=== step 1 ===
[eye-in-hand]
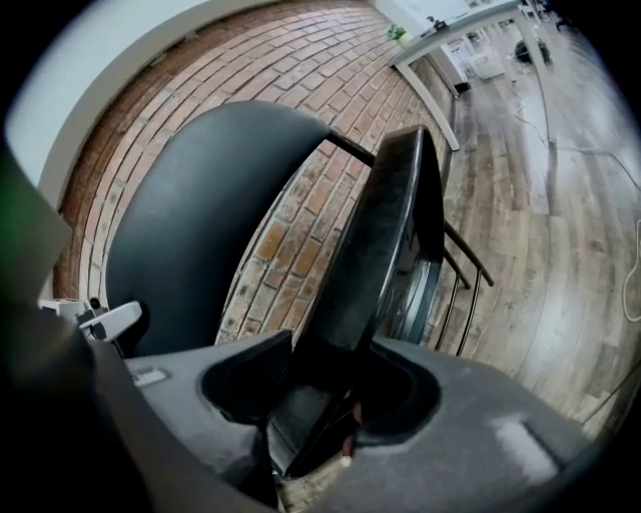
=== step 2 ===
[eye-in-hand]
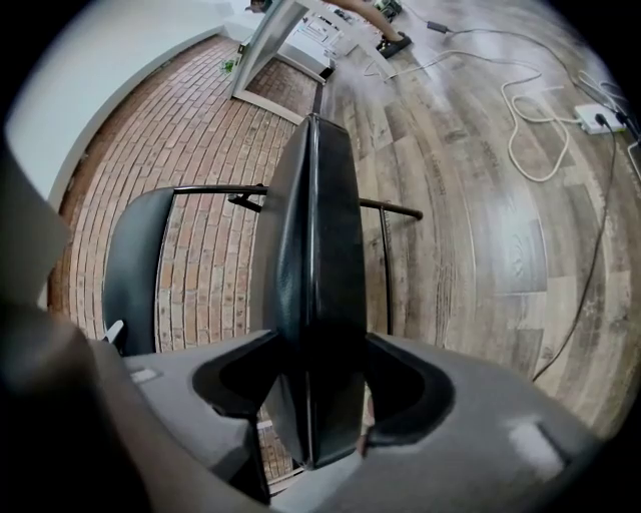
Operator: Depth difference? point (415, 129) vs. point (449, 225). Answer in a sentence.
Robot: Behind point (449, 225), at a greater camera distance, sits point (415, 129), by 8.7 cm.
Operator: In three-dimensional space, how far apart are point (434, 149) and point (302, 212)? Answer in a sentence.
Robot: Point (302, 212) lies at a distance from point (434, 149) of about 60.6 cm.
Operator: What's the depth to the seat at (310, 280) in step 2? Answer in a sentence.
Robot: From the lens, the seat at (310, 280) in step 2 is about 9.4 cm away.
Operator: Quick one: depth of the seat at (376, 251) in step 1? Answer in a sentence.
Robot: Seen from the camera, the seat at (376, 251) in step 1 lies at a depth of 9.6 cm.
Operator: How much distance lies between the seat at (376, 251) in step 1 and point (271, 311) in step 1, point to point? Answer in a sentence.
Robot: The seat at (376, 251) in step 1 and point (271, 311) in step 1 sit about 41.6 cm from each other.
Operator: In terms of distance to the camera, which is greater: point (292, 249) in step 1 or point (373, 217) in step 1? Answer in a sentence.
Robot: Ranking point (292, 249) in step 1 and point (373, 217) in step 1 by depth, the farther comes out as point (292, 249) in step 1.
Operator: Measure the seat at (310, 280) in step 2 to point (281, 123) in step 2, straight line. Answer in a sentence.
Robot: The 3D distance between the seat at (310, 280) in step 2 and point (281, 123) in step 2 comes to 131.0 cm.
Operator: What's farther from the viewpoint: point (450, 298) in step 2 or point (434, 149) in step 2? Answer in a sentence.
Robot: Between point (450, 298) in step 2 and point (434, 149) in step 2, the one lying at greater depth is point (434, 149) in step 2.
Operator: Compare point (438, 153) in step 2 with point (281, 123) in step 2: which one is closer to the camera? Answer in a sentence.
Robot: Checking point (438, 153) in step 2 against point (281, 123) in step 2, the one with less depth is point (438, 153) in step 2.
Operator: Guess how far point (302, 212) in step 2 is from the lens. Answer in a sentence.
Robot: The z-distance from the camera to point (302, 212) in step 2 is 10.3 cm.
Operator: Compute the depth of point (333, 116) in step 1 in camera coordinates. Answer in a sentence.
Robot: The distance between the lens and point (333, 116) in step 1 is 40.3 cm.
